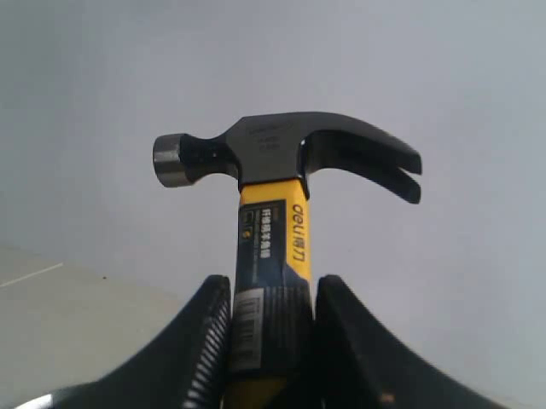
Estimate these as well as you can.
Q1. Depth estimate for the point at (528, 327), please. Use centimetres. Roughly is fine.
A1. It's roughly 48 cm from the lens.

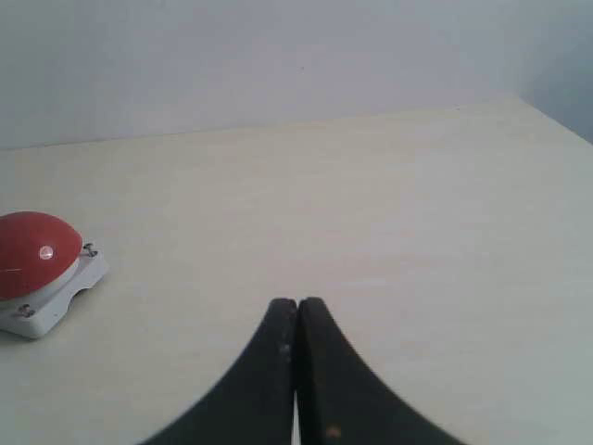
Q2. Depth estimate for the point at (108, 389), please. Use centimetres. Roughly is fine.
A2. It's roughly 31 cm from the lens.

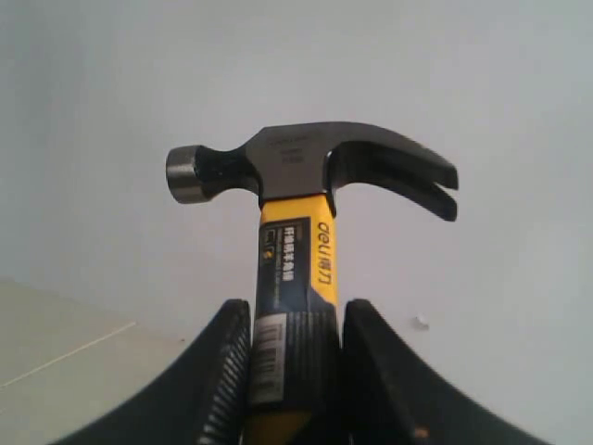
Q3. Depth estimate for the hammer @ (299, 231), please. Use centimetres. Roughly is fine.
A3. It's roughly 11 cm from the lens.

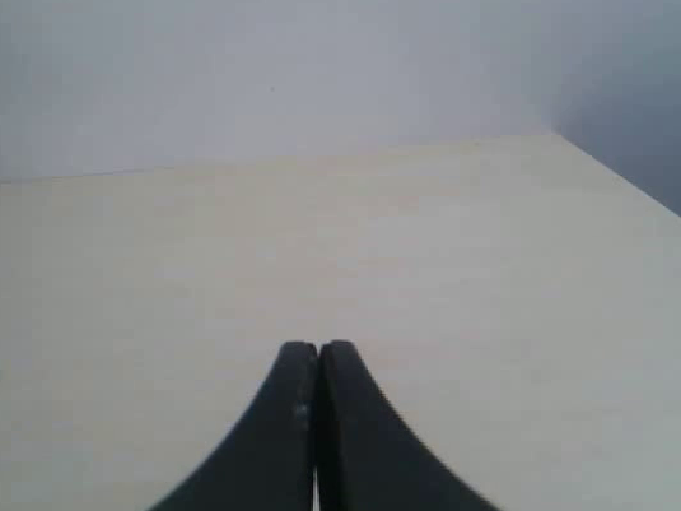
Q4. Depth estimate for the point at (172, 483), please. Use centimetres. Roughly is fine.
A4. It's roughly 33 cm from the lens.

